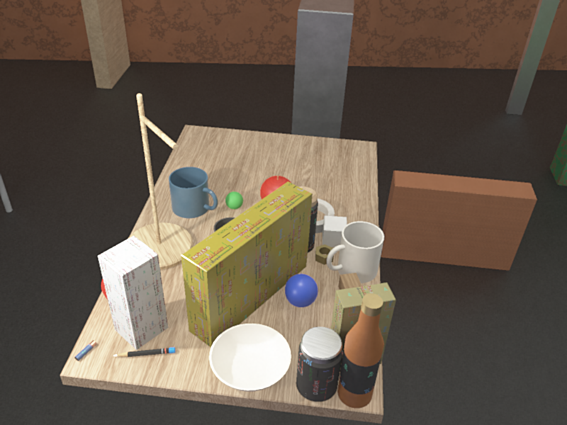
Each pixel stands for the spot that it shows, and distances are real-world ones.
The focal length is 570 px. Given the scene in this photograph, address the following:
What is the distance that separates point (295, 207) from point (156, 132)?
11.37 inches

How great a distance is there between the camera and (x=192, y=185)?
54.33 inches

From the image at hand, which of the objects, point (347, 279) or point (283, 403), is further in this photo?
point (347, 279)

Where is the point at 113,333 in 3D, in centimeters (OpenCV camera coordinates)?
(-31.6, 22.6, 106.2)

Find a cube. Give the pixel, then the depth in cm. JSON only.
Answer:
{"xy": [333, 230], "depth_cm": 124.1}

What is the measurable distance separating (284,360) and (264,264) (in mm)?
178

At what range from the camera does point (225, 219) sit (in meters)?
1.216

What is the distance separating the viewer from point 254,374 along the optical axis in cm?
99.9

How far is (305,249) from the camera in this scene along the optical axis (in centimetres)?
117.9

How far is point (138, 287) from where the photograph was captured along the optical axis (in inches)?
37.79

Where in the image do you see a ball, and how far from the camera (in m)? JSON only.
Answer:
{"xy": [234, 200], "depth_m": 1.337}

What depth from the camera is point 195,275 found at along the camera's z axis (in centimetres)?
95.2

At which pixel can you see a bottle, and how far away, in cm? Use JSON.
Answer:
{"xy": [361, 355], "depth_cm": 87.2}

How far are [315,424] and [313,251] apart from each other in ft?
3.100

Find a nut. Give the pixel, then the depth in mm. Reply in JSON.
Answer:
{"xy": [322, 251], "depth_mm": 1249}

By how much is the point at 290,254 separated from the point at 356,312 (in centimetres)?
25.2

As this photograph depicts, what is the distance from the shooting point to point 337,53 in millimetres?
2228

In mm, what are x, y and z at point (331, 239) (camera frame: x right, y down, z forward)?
(105, 58, 1256)

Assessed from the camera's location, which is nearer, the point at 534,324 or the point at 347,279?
the point at 347,279

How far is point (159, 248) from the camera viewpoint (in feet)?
4.033
